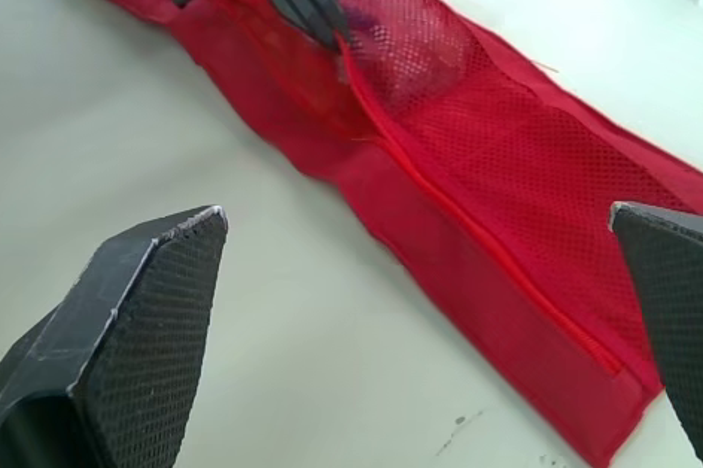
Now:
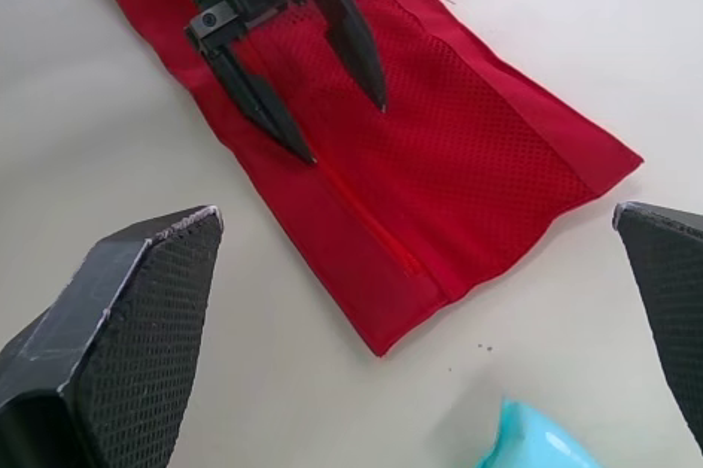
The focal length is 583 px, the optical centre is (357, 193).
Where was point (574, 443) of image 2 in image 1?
out of view
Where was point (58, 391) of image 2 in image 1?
on the gripper
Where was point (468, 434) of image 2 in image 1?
out of view
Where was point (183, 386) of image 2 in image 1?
on the gripper
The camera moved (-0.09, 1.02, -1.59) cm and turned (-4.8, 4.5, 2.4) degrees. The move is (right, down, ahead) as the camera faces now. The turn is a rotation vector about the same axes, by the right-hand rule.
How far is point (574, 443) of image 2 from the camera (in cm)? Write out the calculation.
In image 1: out of view, so can't triangulate
Depth ≈ 21.5 cm
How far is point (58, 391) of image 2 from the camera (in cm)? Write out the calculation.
In image 1: it moves with the camera, so can't triangulate
Depth ≈ 5.6 cm
